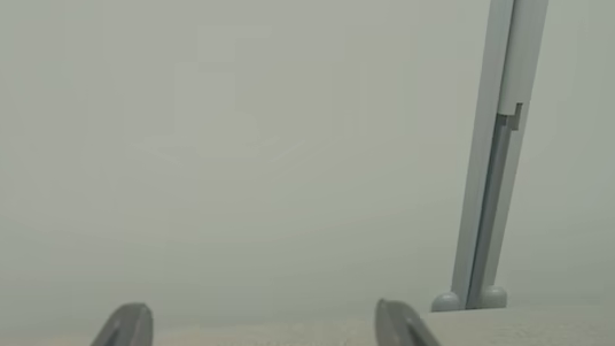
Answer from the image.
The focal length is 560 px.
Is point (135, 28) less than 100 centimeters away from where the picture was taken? Yep
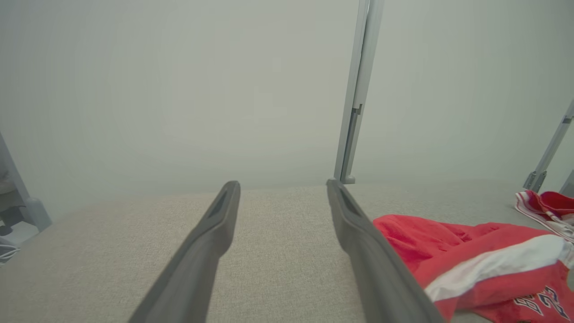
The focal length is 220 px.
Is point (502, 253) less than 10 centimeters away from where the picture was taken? Nope
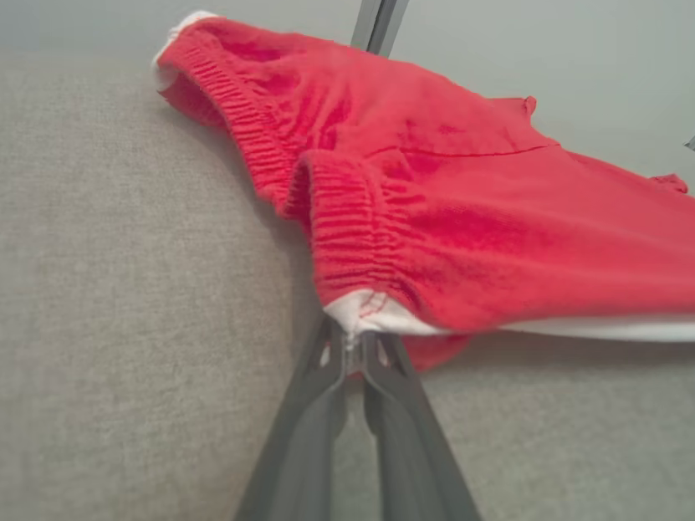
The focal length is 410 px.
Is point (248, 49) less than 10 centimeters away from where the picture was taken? Nope
